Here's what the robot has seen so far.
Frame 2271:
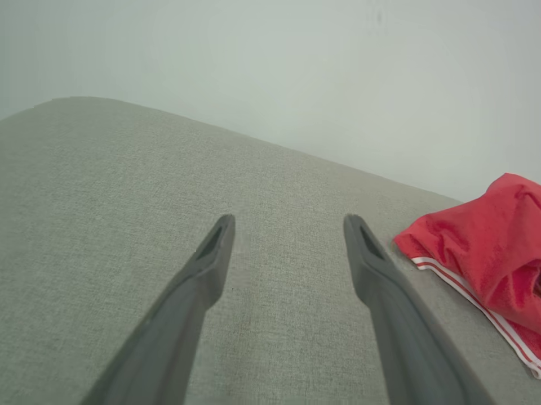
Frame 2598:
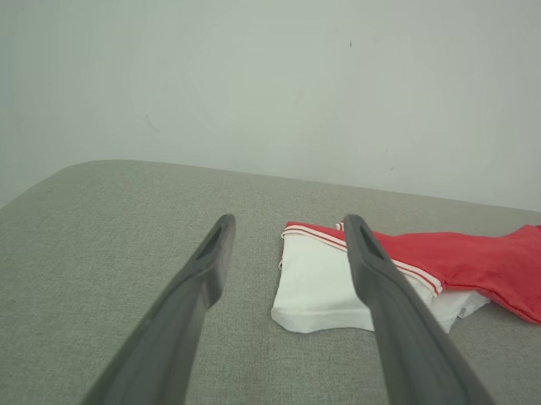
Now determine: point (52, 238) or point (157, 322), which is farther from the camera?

point (52, 238)

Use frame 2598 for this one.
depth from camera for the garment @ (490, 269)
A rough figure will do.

roughly 10 inches

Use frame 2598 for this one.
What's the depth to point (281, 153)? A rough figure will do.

roughly 25 inches

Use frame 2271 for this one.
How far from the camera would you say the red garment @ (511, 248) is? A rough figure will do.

roughly 9 inches

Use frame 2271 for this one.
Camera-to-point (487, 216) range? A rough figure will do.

roughly 10 inches

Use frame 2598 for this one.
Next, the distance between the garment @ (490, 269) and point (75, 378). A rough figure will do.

roughly 13 inches

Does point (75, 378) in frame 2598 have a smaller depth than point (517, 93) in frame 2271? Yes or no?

yes

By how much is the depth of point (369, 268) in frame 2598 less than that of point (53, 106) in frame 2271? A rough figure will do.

12 inches

